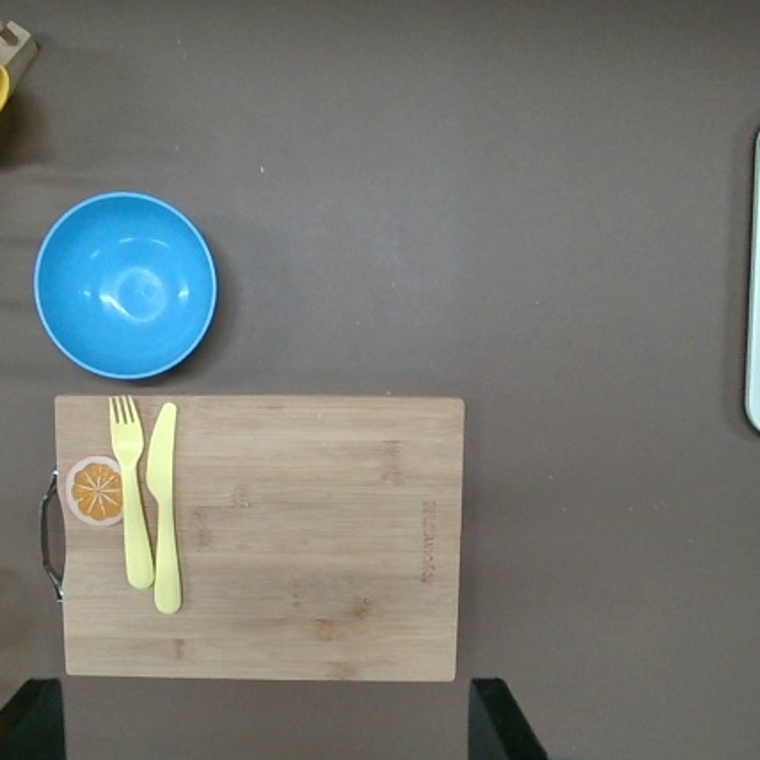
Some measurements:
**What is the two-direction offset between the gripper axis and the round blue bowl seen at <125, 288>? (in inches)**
5.4 to the left; 5.6 up

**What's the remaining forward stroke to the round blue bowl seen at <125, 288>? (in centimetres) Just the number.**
39.0

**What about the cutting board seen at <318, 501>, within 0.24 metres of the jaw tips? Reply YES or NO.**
NO

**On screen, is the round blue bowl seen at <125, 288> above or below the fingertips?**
above

